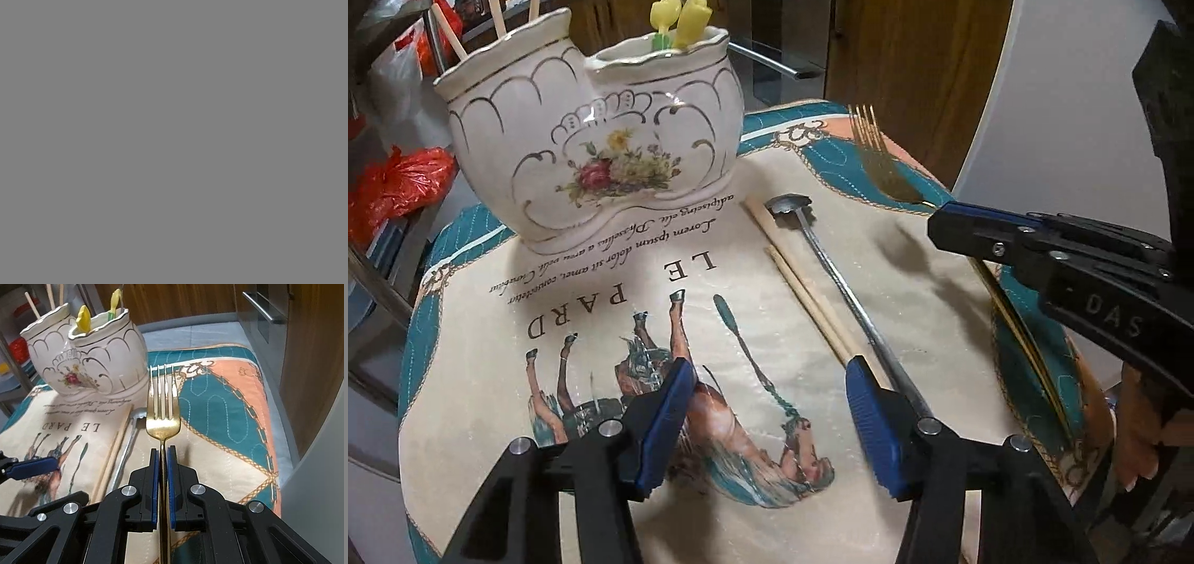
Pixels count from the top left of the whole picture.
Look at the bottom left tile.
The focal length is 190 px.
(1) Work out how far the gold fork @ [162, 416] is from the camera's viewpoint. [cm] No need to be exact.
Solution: The gold fork @ [162, 416] sits about 15 centimeters away.
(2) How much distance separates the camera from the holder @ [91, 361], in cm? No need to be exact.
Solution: Maybe 18 centimeters.
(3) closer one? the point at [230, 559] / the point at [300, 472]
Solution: It's the point at [230, 559].
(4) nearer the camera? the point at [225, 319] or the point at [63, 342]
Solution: I'd say the point at [63, 342].
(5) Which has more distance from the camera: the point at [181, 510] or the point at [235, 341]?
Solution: The point at [235, 341] sits farther back.
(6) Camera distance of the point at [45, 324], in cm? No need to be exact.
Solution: Roughly 17 centimeters.
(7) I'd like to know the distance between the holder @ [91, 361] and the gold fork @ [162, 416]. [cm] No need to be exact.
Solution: The distance is about 11 centimeters.
